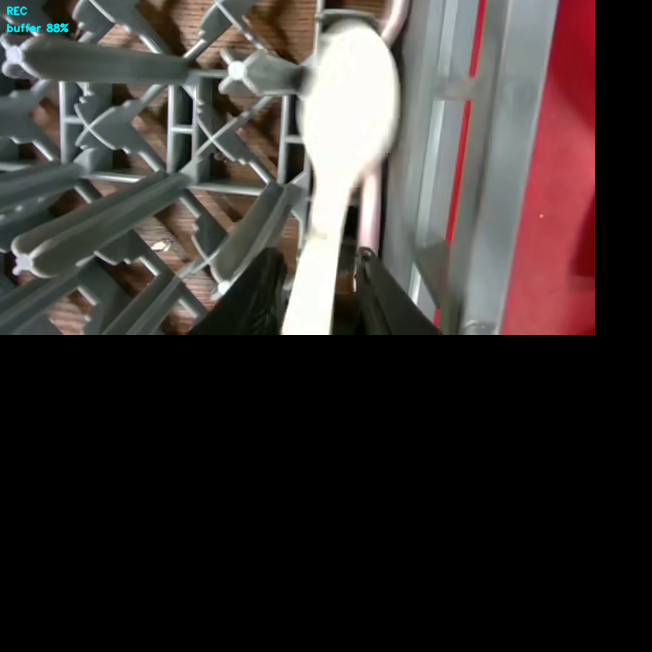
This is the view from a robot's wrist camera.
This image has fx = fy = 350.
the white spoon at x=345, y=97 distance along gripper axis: 5.8 centimetres.
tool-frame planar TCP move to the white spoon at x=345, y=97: Right 1.0 centimetres, up 2.8 centimetres.
